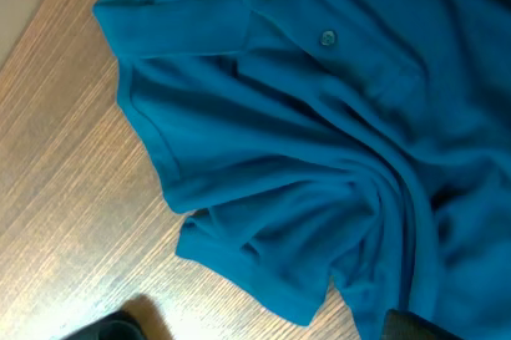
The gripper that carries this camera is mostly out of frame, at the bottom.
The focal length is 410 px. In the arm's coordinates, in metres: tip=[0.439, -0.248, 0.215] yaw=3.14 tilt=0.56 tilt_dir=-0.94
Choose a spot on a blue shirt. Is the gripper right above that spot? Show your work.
Blue shirt: pixel (358, 92)
Spot straight below the gripper: (299, 231)
Gap right in the image ≈ 0.040 m
Gap up in the image ≈ 0.098 m
Image right, in the arm's axes = (cos(yaw), sin(yaw)) = (cos(3.14), sin(3.14)) = (-1.000, 0.002)
Image up, in the arm's axes = (-sin(yaw), cos(yaw)) = (-0.002, -1.000)
Move = gap right × image right + gap up × image up = 0.040 × (-1.000, 0.002) + 0.098 × (-0.002, -1.000) = (-0.040, -0.098) m
Goal = tip + move = (0.439, -0.248) + (-0.040, -0.098) = (0.399, -0.346) m
Length of the move = √((-0.040)² + (-0.098)²) = 0.106 m
Lined up (within 0.02 m)? 0.106 ≥ 0.02, so no
